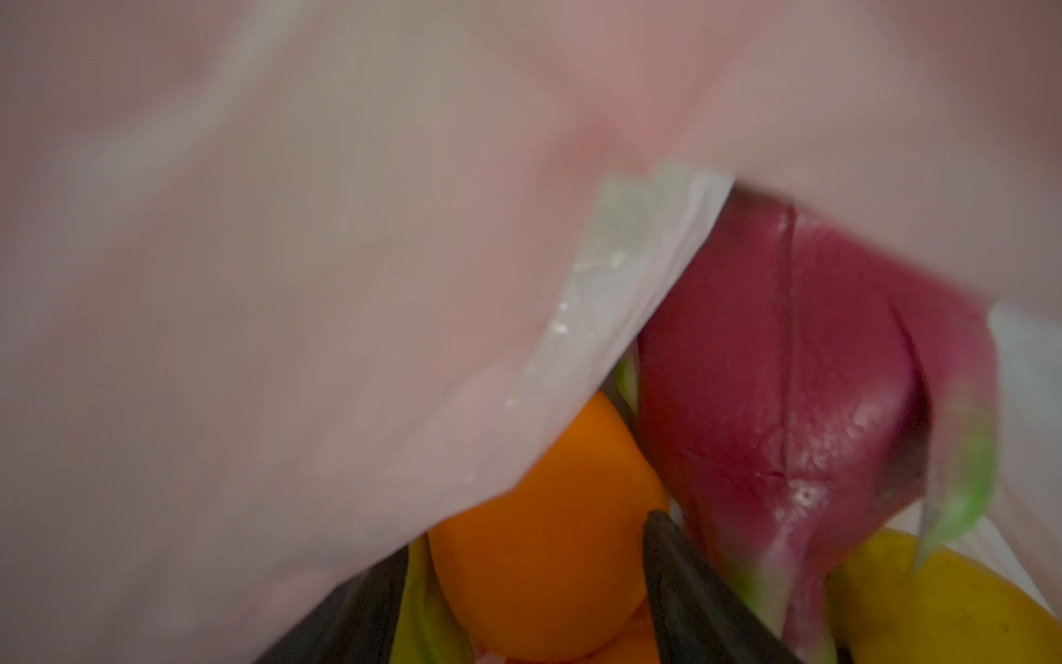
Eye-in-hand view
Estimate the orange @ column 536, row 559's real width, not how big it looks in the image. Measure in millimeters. 44
